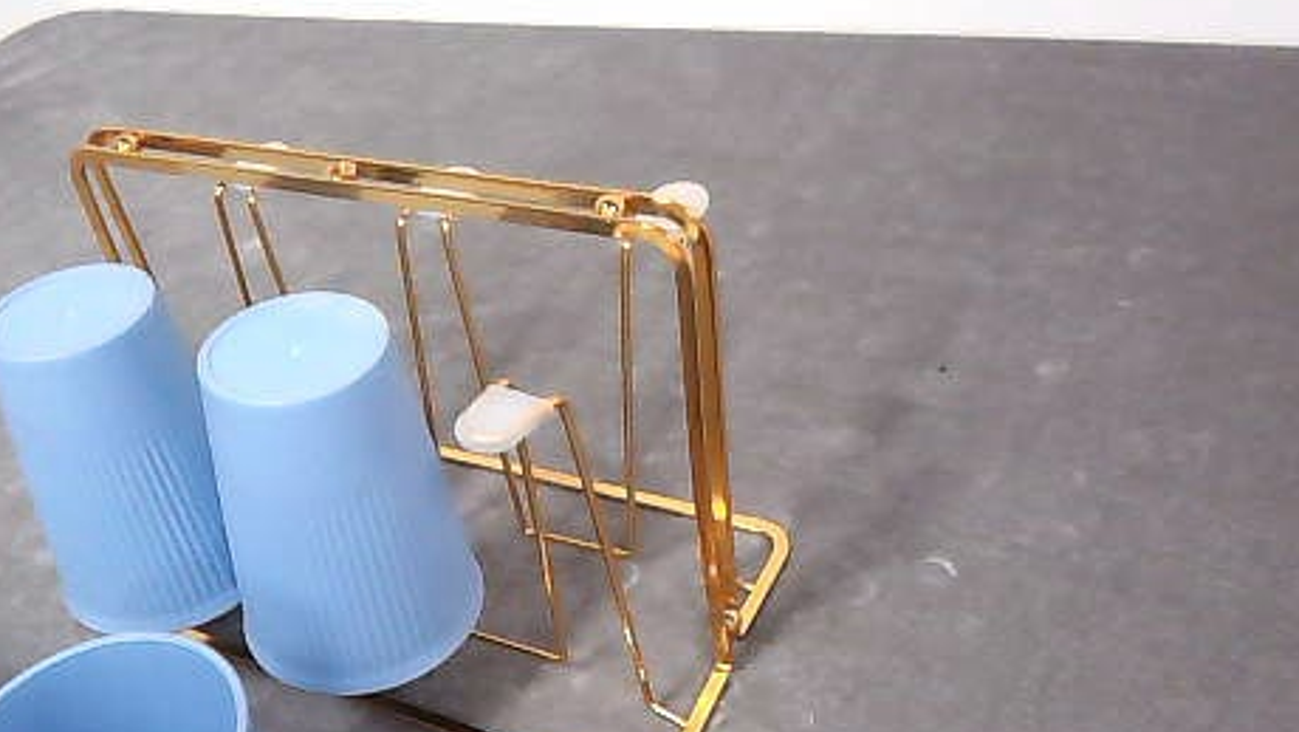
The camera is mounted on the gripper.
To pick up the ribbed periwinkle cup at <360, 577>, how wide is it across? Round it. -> 7 cm.
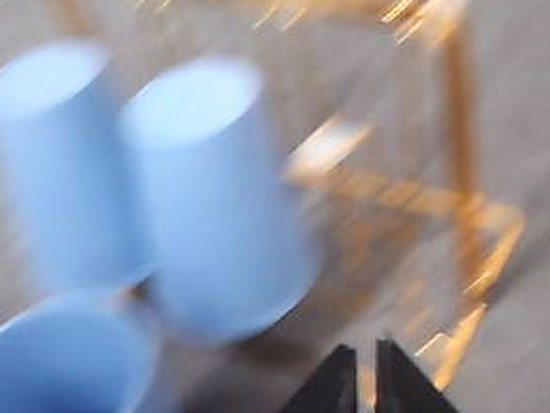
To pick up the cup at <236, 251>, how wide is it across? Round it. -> 7 cm.
